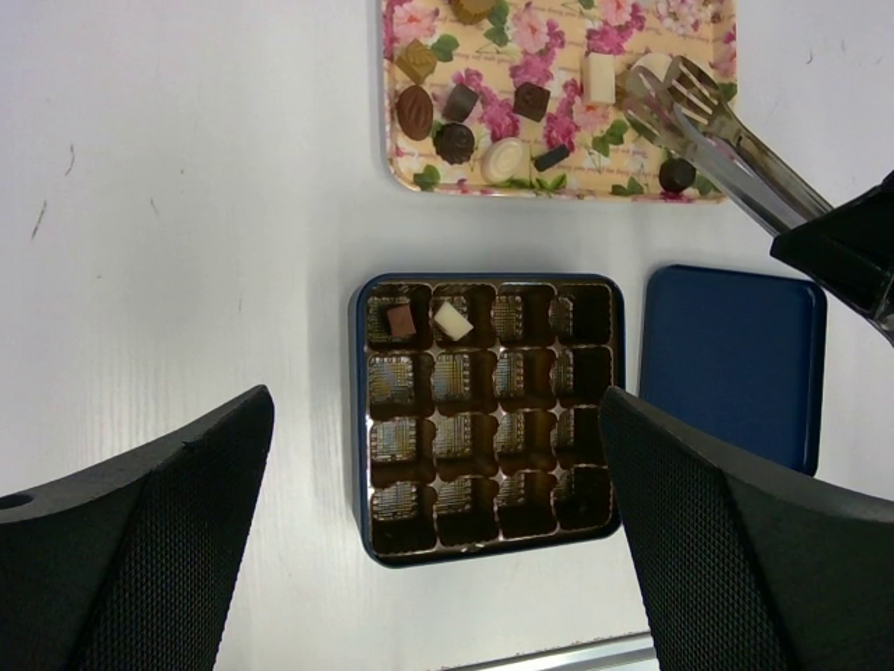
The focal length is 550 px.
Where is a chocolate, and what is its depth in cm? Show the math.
Location: (454, 140)
Endpoints: (444, 159), (466, 127)
Size in the image = sqrt((466 - 444)^2 + (159 - 127)^2) = 39 px
True size ≈ 2.8 cm
Depth = focal length * true size / size in the image = 550 * 2.8 / 39 = 39.5 cm
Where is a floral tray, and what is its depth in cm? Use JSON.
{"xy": [538, 41], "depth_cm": 41.3}
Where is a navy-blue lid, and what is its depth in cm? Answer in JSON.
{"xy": [734, 341], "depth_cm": 47.0}
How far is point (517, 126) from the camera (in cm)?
40.9
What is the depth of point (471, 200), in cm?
40.3
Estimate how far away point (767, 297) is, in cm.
47.9
